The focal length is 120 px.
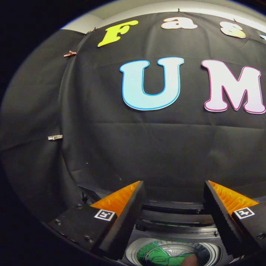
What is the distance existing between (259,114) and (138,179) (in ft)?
2.479

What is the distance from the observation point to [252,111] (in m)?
0.348

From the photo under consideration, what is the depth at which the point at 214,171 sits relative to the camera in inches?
18.08

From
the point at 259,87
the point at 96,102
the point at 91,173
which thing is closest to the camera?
the point at 259,87

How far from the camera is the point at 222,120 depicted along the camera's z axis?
42.4 cm

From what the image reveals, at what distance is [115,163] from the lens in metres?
0.669

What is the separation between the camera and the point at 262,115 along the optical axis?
1.055ft

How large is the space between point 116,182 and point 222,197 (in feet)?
2.313

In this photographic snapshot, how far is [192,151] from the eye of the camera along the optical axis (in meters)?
0.495

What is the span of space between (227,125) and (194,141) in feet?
0.585

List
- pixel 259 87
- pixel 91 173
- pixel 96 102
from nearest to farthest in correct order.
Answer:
pixel 259 87 → pixel 96 102 → pixel 91 173

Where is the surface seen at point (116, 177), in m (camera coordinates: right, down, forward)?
(-0.119, 0.303, 0.691)

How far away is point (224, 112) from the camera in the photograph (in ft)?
1.365

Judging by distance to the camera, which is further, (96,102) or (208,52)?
(96,102)

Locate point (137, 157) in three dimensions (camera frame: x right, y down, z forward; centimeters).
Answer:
(1.6, 14.2, 61.0)

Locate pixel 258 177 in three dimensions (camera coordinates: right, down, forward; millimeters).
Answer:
(661, 295, 343)

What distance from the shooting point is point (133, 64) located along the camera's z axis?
0.562m

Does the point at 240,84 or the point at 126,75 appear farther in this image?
the point at 126,75

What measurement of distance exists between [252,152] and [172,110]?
0.479m

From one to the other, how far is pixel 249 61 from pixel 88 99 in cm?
97.1

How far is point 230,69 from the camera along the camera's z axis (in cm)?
36.9

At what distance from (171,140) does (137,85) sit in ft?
1.162

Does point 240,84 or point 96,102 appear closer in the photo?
point 240,84
